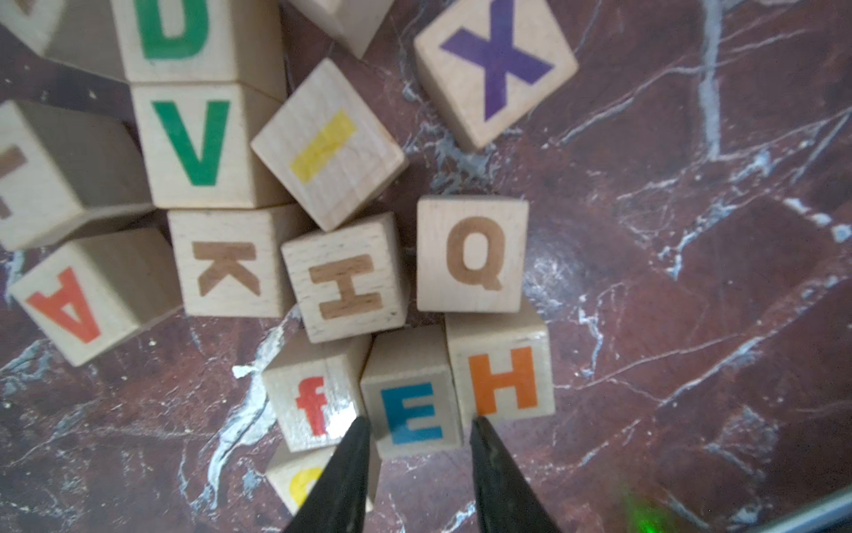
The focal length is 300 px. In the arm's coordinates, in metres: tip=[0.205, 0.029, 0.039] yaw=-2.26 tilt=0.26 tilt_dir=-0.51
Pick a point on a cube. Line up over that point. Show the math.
Cube: at (326, 147)
Where the gripper would land: (421, 427)
Gap right in the picture: about -0.025 m
Gap up in the picture: about 0.081 m
Picture right, in the arm's axes = (cos(yaw), sin(yaw)) = (cos(-2.26), sin(-2.26)) = (-0.636, -0.772)
Picture up, in the arm's axes = (-sin(yaw), cos(yaw)) = (0.772, -0.636)
Move = gap right * picture right + gap up * picture up = -0.025 * (-0.636, -0.772) + 0.081 * (0.772, -0.636) = (0.078, -0.032) m
Goal = tip + move = (0.205, 0.029) + (0.078, -0.032) = (0.283, -0.003) m
Length of the move = sqrt(0.078^2 + (-0.032)^2) = 0.084 m
Lined up before moving (within 0.02 m)? 0.084 >= 0.02, so no
